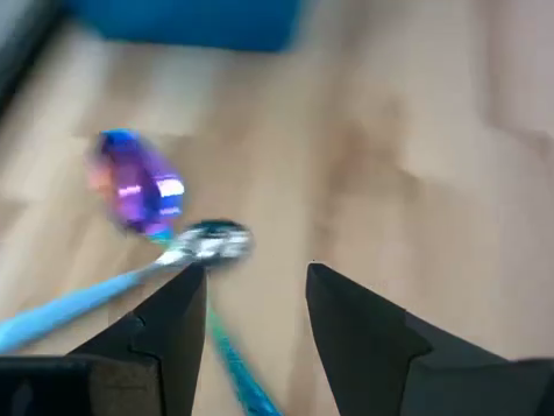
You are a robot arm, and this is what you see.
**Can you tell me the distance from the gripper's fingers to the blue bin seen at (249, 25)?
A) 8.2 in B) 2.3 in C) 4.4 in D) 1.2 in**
A) 8.2 in

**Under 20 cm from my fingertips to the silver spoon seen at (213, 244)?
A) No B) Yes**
B) Yes

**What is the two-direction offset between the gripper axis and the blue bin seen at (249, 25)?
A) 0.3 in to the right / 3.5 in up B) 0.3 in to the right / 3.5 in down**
A) 0.3 in to the right / 3.5 in up

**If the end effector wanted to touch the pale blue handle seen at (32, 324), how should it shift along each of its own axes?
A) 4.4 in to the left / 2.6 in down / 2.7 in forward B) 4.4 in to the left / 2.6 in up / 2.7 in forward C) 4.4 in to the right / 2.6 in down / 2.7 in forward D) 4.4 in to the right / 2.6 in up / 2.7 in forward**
A) 4.4 in to the left / 2.6 in down / 2.7 in forward

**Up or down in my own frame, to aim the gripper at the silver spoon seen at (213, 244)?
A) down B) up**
A) down

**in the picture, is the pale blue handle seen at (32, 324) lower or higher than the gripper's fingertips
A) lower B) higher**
A) lower

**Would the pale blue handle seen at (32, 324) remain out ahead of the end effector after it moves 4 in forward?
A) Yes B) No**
B) No

